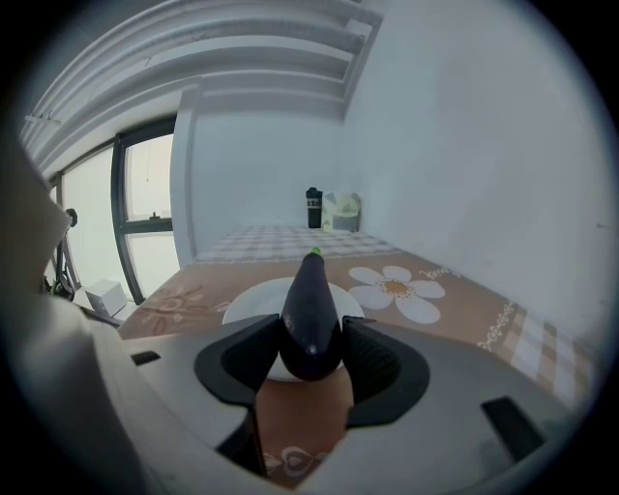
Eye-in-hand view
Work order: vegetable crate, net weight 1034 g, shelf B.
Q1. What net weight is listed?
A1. 1034 g

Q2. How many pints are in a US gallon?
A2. There are 8 US pints in a US gallon.

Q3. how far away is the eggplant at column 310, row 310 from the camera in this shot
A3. 9.6 centimetres.

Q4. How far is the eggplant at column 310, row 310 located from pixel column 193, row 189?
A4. 101.1 centimetres.

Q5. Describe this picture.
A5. A fisheye view shows a gripper holding a dark purple eggplant above a white plate on a table with a flower-patterned cover, with white walls and windows behind.

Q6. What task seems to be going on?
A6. A gripper is holding an eggplant over a white plate, either picking it up or putting it down.

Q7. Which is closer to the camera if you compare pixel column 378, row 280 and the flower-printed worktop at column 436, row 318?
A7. The flower-printed worktop at column 436, row 318.

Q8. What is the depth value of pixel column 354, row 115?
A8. 66.4 centimetres.

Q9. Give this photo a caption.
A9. A gripper holds an eggplant over a plate on a floral tablecloth.

